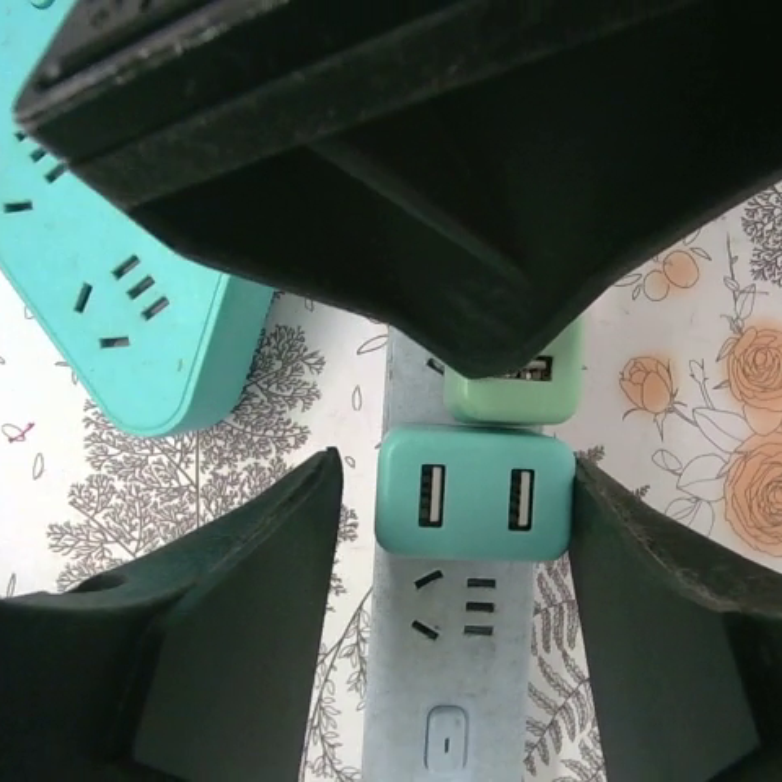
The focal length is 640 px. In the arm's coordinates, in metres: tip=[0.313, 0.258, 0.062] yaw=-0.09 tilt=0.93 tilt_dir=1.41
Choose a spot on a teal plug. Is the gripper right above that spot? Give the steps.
Teal plug: pixel (466, 492)
Where the gripper would land: (450, 470)
Offset right in the image: about 0.001 m
Offset up in the image: about -0.003 m
Image right, in the arm's axes = (cos(yaw), sin(yaw)) = (cos(-0.09), sin(-0.09)) = (0.996, -0.090)
Image up, in the arm's axes = (-sin(yaw), cos(yaw)) = (0.090, 0.996)
Move = offset right * image right + offset up * image up = 0.001 * (0.996, -0.090) + (-0.003) * (0.090, 0.996) = (0.001, -0.003) m
New position = tip + move = (0.313, 0.258) + (0.001, -0.003) = (0.314, 0.255) m
Length of the move = sqrt(0.001^2 + (-0.003)^2) = 0.003 m
Lined up (within 0.02 m)? 0.003 < 0.02, so yes
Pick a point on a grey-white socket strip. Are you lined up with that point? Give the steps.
Grey-white socket strip: pixel (448, 667)
Where the gripper would land: (450, 470)
Offset right in the image: about 0.002 m
Offset up in the image: about -0.054 m
Image right, in the arm's axes = (cos(yaw), sin(yaw)) = (cos(-0.09), sin(-0.09)) = (0.996, -0.090)
Image up, in the arm's axes = (-sin(yaw), cos(yaw)) = (0.090, 0.996)
Move = offset right * image right + offset up * image up = 0.002 * (0.996, -0.090) + (-0.054) * (0.090, 0.996) = (-0.003, -0.054) m
New position = tip + move = (0.313, 0.258) + (-0.003, -0.054) = (0.310, 0.204) m
Length of the move = sqrt((-0.003)^2 + (-0.054)^2) = 0.054 m
Lined up (within 0.02 m)? 0.054 >= 0.02, so no
